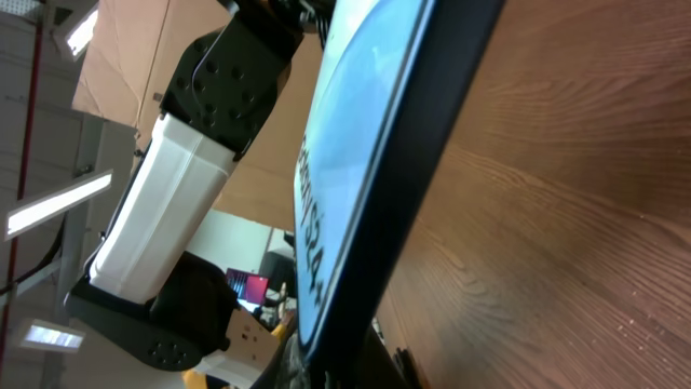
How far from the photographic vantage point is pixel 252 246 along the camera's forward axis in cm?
374.5

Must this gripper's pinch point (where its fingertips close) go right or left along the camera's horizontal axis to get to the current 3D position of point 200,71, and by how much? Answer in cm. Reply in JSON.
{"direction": "left", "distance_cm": 8.2}

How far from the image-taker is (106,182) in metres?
3.503

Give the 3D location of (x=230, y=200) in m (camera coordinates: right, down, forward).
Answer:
(-0.323, 0.022, 1.009)

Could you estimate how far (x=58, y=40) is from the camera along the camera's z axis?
2.682 meters

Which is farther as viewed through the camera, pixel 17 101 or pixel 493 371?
pixel 17 101

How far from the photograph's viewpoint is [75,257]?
377.9 cm

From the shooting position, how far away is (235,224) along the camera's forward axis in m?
3.710

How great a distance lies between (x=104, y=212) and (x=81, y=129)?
0.894m

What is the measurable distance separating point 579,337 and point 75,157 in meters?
4.373

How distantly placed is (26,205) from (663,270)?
386.4 cm

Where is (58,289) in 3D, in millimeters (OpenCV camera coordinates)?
(-3106, 1053, 3793)

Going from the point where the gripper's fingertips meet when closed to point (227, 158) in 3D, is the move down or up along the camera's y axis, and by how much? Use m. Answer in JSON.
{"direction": "up", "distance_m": 0.059}

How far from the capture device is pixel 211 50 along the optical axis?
19.8 centimetres

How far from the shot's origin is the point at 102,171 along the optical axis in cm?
372.4

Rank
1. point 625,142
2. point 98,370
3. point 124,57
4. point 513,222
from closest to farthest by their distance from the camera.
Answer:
1. point 625,142
2. point 513,222
3. point 124,57
4. point 98,370

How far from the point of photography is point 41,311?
376.1 centimetres

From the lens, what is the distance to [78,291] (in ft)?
0.917

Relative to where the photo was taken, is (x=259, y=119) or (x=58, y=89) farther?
(x=58, y=89)

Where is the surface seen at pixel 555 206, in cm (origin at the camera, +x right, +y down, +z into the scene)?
(23.7, 1.6, 38.8)

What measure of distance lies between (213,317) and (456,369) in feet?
1.096

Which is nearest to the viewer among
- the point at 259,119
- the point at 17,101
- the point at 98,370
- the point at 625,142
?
the point at 259,119

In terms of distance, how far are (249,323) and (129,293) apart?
13.1 cm

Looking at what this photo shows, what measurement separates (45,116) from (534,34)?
14.122ft

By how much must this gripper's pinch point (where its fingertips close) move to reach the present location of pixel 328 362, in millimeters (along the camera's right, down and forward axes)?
(-2, -6, -36)

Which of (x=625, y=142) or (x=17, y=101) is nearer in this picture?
(x=625, y=142)

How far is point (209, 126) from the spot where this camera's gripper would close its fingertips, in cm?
17.2
